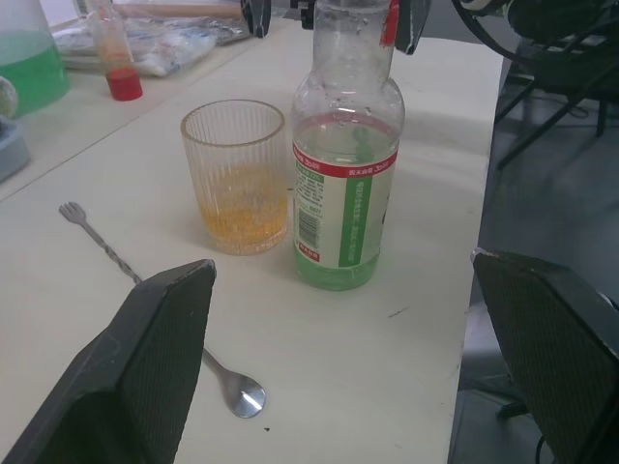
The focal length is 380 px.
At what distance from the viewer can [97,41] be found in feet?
1.430

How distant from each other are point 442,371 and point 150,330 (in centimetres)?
18.9

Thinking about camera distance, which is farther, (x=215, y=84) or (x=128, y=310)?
(x=215, y=84)

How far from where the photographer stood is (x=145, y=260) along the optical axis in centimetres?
27.8

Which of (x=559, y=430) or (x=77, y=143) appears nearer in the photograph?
(x=559, y=430)

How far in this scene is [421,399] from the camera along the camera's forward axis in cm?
20.1

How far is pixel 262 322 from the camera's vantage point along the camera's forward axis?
0.239 meters

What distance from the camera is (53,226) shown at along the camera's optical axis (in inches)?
12.00

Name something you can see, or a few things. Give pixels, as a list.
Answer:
- small glass [236, 176]

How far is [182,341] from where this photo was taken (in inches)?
3.01

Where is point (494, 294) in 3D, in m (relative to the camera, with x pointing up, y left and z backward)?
(-0.014, -0.044, -0.089)

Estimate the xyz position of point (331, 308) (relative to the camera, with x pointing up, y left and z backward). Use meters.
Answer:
(-0.048, -0.014, -0.246)

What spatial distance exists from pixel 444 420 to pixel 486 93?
0.441 meters

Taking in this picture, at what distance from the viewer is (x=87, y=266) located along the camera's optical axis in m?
0.272

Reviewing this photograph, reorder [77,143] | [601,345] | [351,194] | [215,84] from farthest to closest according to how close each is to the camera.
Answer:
[215,84], [77,143], [351,194], [601,345]

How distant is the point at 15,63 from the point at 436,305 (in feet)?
1.644

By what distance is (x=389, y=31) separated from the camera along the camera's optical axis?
174 mm

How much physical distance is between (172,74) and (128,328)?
1.807ft
